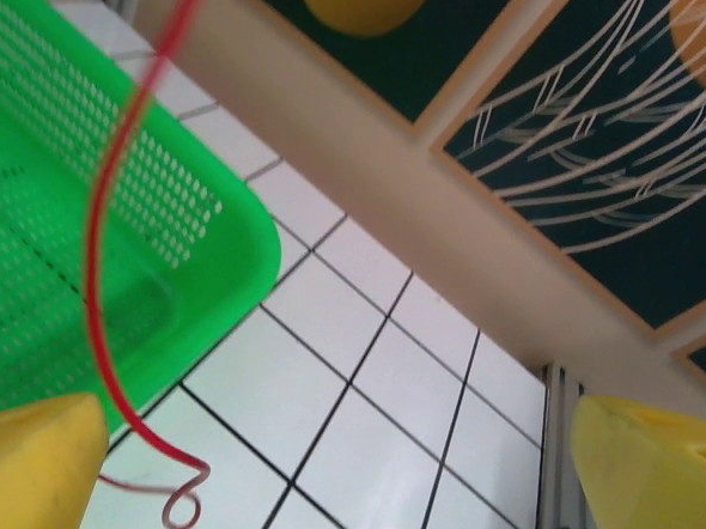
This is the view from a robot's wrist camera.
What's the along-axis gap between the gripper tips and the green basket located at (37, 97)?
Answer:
The axial distance from the jaws to the green basket located at (37, 97) is 29.0 centimetres.
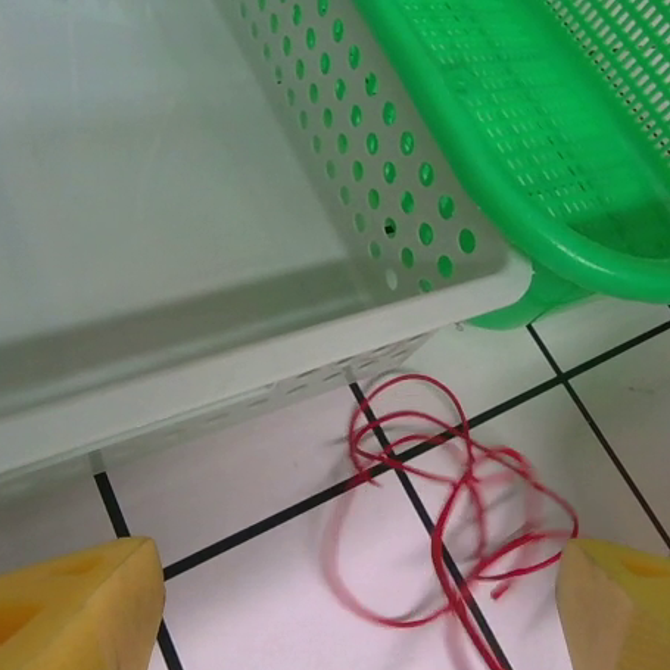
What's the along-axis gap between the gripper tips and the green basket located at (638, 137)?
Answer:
The axial distance from the jaws to the green basket located at (638, 137) is 32.0 centimetres.
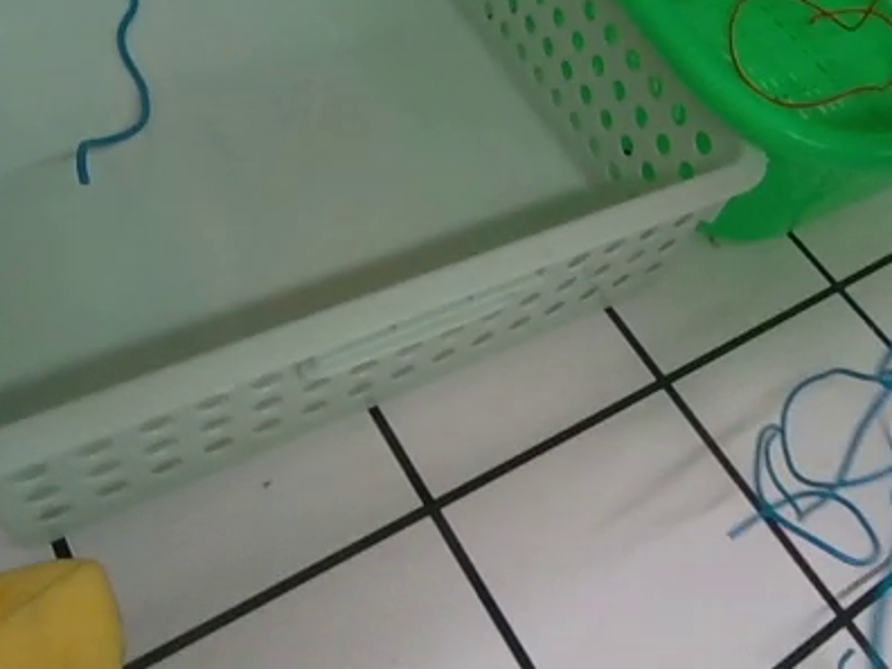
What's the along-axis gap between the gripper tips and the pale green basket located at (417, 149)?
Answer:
The axial distance from the jaws to the pale green basket located at (417, 149) is 28.5 centimetres.
